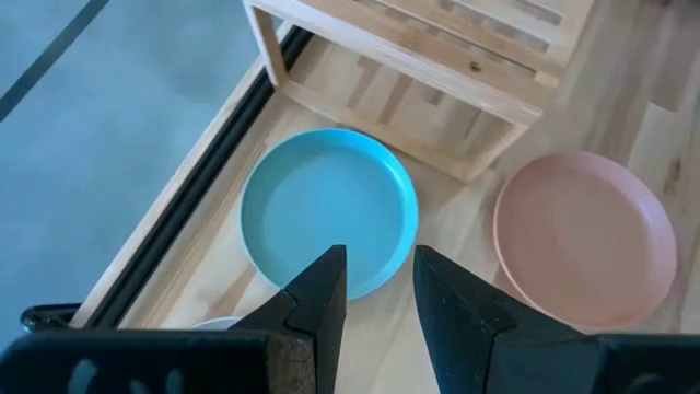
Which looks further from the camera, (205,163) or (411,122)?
(411,122)

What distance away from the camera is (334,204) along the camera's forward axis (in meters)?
0.393

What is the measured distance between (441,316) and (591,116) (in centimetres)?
45.5

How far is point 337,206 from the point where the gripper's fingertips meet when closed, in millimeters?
284

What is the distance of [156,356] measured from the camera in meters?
0.036

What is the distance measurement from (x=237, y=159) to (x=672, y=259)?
0.476m

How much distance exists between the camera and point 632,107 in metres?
0.429

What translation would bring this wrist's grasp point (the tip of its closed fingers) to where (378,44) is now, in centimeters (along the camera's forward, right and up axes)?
(15.1, 0.9, 13.4)

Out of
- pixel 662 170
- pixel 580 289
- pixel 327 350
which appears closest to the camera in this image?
pixel 327 350

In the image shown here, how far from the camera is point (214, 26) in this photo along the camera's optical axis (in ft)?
4.899

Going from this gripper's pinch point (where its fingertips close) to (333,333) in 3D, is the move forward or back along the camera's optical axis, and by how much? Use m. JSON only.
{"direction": "back", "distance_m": 0.035}

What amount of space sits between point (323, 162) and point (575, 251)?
292 millimetres

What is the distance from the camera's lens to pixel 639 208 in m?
0.389

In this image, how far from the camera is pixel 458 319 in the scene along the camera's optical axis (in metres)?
0.073

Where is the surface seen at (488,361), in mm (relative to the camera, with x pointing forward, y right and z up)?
(62, 24, -29)

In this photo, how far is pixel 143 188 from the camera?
1304 millimetres

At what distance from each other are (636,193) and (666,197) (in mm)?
43

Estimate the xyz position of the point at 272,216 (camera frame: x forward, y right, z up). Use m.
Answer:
(0.388, -0.087, -0.017)

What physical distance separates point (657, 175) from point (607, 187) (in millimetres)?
65

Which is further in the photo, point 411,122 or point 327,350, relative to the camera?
point 411,122

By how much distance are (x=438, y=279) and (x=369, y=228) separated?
302 millimetres

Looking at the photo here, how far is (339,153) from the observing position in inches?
16.07

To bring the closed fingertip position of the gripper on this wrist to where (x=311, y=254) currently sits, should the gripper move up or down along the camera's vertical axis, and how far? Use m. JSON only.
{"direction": "down", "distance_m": 0.039}

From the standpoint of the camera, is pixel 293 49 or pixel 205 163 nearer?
pixel 205 163

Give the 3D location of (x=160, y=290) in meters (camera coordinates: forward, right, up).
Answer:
(0.367, -0.201, -0.094)

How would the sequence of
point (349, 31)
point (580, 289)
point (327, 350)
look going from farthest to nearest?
1. point (580, 289)
2. point (349, 31)
3. point (327, 350)

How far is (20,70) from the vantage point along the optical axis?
4.674ft
